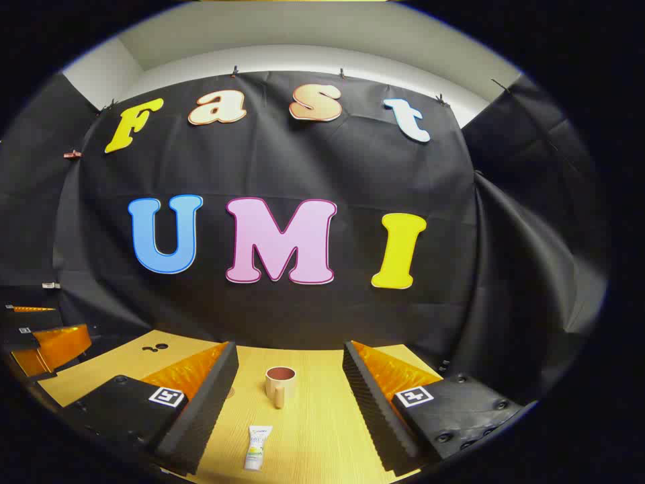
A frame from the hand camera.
Query: Estimate the distance from the camera to the surface at (138,256). No need to be exact.
Result: about 59 centimeters
Query: Can you tell how far the surface at (377,228) is from the camera? No need to be exact.
Result: about 73 centimeters
Query: Let me know the depth of the surface at (185,183). No need to be exact.
Result: about 63 centimeters
Query: The surface at (412,267) is how far from the camera? No need to be exact.
Result: about 75 centimeters
Query: What is the Euclidean distance between the surface at (447,132) and the surface at (405,141)? No need to be exact.
Result: about 28 centimeters
